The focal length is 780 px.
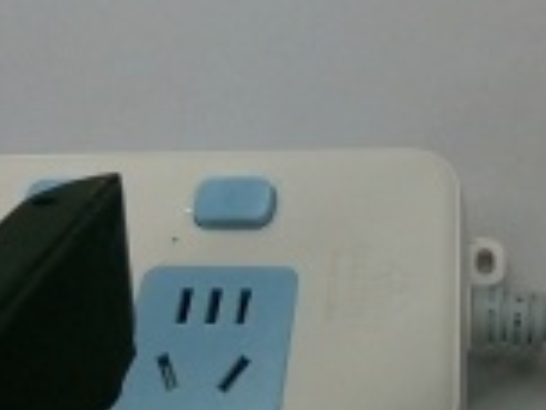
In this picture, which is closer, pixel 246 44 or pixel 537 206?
pixel 537 206

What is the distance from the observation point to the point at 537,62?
21.9cm

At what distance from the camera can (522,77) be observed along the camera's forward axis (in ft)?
0.713

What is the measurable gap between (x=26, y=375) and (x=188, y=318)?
0.296 ft

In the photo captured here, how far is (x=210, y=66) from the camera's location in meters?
0.246

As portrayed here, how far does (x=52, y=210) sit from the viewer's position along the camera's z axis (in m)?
0.093

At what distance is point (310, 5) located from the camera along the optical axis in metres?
0.252

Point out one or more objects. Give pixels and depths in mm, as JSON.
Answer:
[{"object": "strip", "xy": [192, 325], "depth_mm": 165}]

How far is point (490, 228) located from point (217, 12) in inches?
4.74

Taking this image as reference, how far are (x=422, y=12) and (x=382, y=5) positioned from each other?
1.3 cm

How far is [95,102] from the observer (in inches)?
9.77

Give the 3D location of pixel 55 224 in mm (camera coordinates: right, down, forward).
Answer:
(-24, 2, 89)

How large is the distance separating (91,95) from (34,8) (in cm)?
5.3

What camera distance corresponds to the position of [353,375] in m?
0.155

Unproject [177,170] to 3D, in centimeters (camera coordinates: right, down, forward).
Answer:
(-2.2, -0.8, 18.7)

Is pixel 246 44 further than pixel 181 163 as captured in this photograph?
Yes

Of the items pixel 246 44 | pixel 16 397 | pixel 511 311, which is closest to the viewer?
pixel 16 397

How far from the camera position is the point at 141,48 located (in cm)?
25.7
